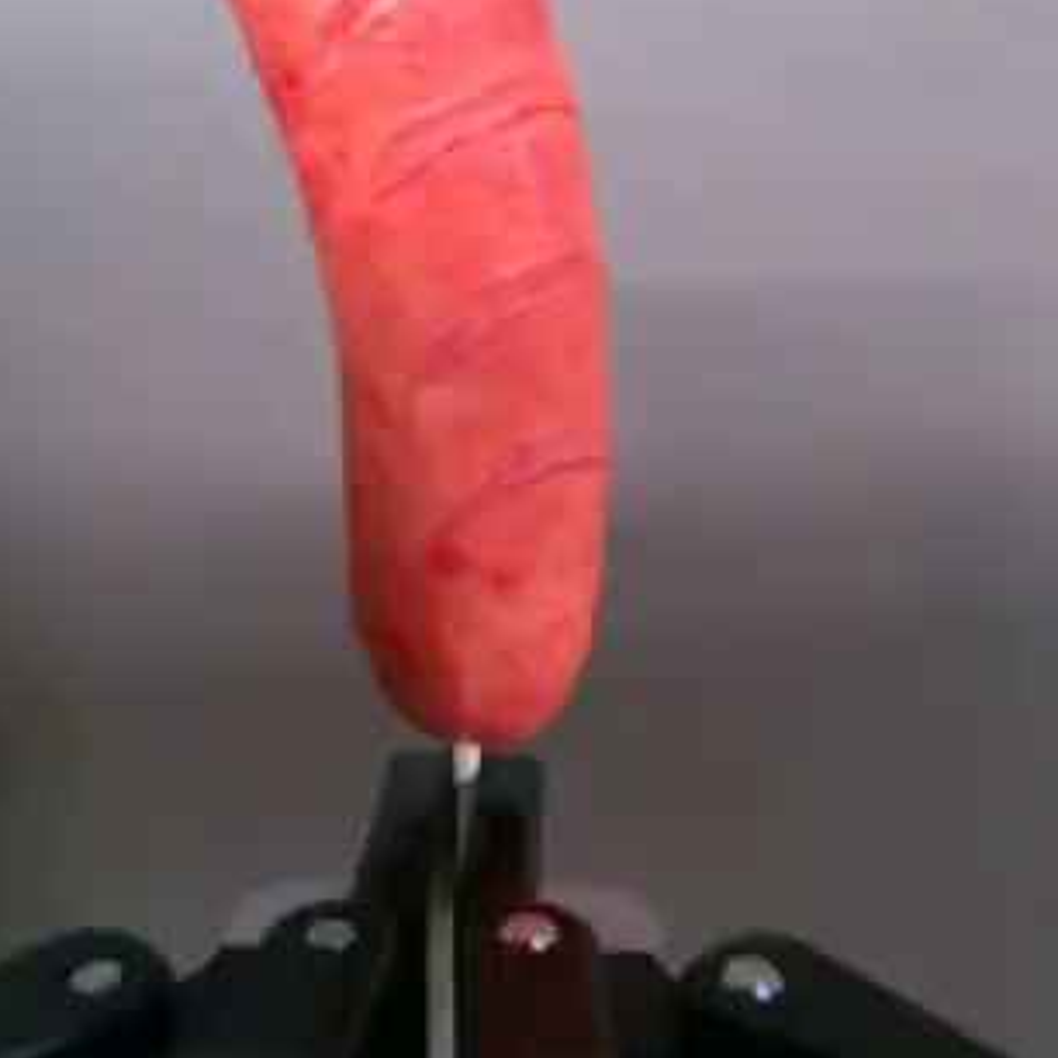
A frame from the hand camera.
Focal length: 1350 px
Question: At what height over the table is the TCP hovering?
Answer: 160 mm

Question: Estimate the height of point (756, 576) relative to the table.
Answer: 0 mm

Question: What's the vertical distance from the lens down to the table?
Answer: 305 mm

